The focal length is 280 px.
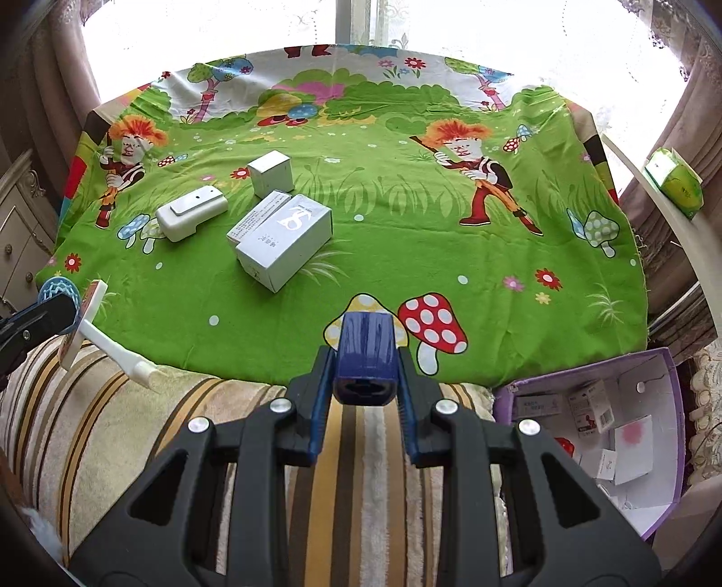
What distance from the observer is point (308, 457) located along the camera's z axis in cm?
6.4

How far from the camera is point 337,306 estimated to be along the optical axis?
229mm

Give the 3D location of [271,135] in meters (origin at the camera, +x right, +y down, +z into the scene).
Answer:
(-0.159, -0.247, 0.409)

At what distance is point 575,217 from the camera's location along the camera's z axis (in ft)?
0.95

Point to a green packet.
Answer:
[674,184]

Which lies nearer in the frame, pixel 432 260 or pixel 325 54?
pixel 432 260

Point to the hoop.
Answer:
(69, 286)

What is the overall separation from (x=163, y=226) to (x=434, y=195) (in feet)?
1.05

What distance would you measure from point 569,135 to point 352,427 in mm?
461

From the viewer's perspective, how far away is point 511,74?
0.44 meters

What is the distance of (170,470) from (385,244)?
0.25 meters

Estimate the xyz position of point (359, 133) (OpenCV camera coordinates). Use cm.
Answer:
(-0.9, -23.8, 40.8)

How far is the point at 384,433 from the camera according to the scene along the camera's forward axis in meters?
0.13

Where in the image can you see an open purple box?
(599,434)

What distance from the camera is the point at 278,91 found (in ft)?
1.42

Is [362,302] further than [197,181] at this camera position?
No

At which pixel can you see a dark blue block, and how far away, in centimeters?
[365, 357], 9.6 centimeters

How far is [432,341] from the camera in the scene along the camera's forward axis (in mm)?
214

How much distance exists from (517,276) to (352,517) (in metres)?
0.25

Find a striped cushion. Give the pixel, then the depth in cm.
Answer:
(181, 406), 12.4 cm

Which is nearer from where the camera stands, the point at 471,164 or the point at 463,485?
the point at 463,485

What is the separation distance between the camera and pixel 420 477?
0.353ft
